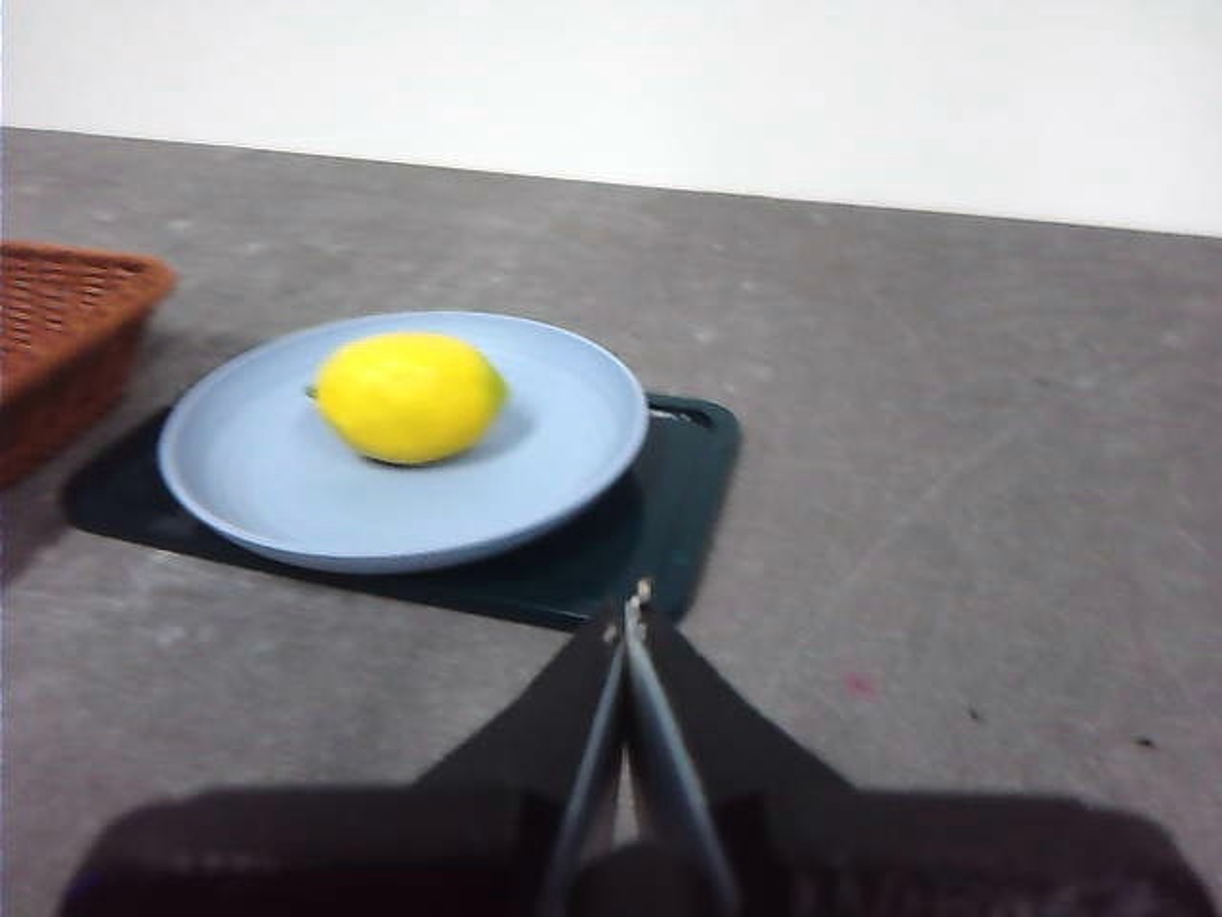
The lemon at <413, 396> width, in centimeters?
5.4 cm or so.

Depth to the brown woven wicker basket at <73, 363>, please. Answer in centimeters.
I'd estimate 36.5 cm.

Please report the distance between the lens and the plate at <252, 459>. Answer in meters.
Roughly 0.372 m from the viewpoint.

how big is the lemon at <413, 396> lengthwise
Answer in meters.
0.076 m or so.

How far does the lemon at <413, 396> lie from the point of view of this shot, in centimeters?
That's 34.5 cm.

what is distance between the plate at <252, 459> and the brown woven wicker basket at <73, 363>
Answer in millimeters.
Roughly 83 mm in a straight line.

